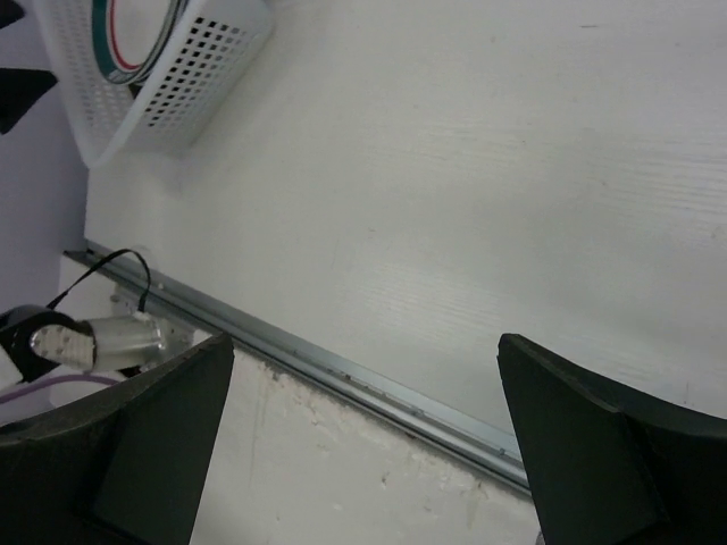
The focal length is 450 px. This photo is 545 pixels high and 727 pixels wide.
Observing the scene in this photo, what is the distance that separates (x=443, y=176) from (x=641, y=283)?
149 millimetres

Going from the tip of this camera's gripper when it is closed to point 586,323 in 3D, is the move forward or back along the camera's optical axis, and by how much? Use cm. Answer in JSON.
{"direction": "forward", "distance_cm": 12.8}

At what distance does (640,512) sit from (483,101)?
0.291 m

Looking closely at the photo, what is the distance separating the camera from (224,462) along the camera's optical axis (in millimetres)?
498

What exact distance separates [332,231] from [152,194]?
31.5 centimetres

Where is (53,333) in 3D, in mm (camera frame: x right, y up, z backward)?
(-330, -60, -463)

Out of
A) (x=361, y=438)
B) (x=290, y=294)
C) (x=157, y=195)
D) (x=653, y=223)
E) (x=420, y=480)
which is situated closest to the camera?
(x=653, y=223)

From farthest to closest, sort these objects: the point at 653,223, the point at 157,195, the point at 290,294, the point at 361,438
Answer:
the point at 157,195 > the point at 290,294 > the point at 361,438 > the point at 653,223

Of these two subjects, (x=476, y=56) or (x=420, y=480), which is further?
(x=420, y=480)

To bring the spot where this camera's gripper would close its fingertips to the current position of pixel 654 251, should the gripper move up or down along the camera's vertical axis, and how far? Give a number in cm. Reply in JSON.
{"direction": "up", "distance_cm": 3.7}

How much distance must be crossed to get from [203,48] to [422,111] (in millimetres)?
207

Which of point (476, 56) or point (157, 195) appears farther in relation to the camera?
point (157, 195)

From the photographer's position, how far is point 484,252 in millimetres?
315

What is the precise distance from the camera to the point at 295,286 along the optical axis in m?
0.428

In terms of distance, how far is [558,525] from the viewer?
0.342 feet

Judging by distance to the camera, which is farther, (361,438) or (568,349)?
(361,438)

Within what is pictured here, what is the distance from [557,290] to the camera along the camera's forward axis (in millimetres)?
287

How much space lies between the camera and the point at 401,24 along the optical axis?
0.351 meters

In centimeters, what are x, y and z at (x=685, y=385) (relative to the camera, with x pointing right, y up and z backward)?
(17.7, -6.1, -24.7)

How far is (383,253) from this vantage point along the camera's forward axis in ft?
1.204

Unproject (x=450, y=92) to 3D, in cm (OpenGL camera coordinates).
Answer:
(6.0, 13.5, -32.8)

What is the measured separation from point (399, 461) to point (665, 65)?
0.324m

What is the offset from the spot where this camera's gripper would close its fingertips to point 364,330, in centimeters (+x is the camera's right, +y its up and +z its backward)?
(-0.2, -2.4, -23.2)

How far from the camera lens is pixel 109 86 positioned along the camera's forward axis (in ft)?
1.714

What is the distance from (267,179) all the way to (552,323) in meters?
0.300

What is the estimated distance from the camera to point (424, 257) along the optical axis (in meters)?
0.344

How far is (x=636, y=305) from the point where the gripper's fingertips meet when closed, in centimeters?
19.4
